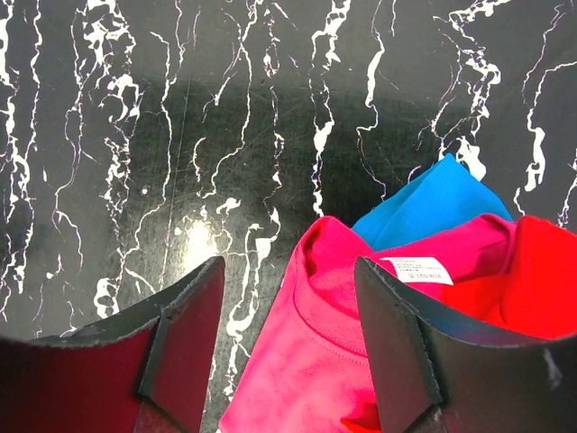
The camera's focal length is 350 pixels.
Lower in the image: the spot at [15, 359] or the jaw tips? The spot at [15, 359].
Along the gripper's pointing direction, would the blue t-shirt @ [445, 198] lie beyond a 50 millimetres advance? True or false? True.
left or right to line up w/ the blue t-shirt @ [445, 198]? Right.
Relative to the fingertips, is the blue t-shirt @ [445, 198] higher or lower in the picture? Higher.
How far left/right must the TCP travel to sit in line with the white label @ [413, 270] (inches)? Right 2.3 inches.
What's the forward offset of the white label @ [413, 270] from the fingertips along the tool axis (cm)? About 0.9 centimetres.
